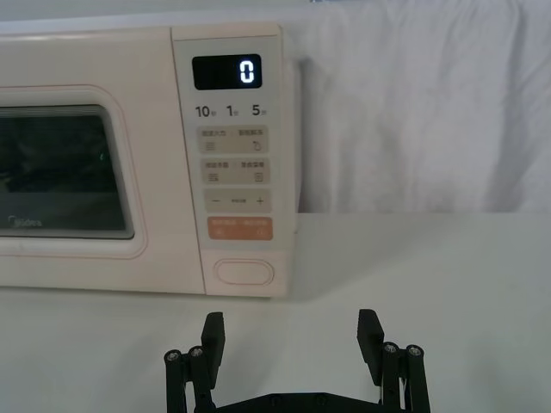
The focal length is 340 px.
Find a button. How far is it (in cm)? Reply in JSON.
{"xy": [232, 271], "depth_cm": 31.9}
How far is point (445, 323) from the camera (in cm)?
30.8
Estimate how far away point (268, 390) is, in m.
0.253
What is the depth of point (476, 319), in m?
0.313
